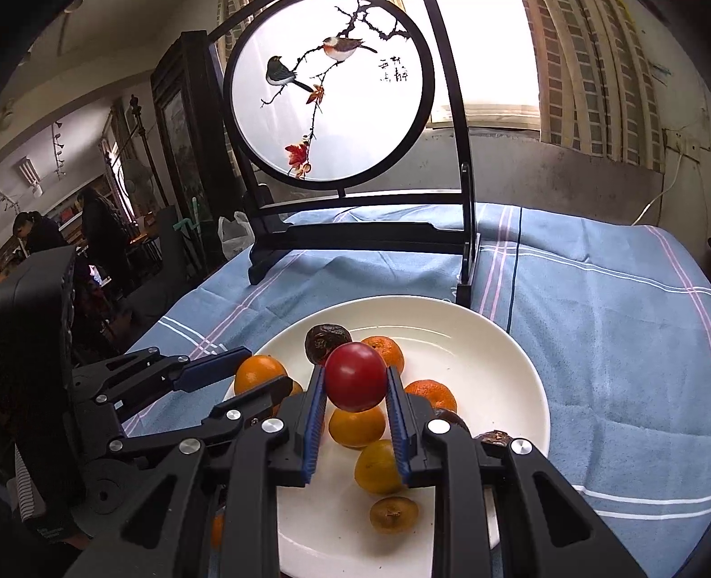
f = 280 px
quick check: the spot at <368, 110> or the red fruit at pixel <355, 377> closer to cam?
The nearer one is the red fruit at pixel <355, 377>.
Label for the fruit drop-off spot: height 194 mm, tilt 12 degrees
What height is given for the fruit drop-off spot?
The height given for the fruit drop-off spot is 194 mm.
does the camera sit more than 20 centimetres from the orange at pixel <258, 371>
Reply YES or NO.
NO.
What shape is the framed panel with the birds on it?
Round, like a disc
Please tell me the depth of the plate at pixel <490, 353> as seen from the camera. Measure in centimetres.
It's roughly 20.5 centimetres from the lens.
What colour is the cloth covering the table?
The cloth is blue with white and pink stripes.
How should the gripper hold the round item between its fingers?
It should hold it gently but steadily, so that it isn't squashed and doesn't slip out.
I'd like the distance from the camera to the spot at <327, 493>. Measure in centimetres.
15.5 centimetres, roughly.
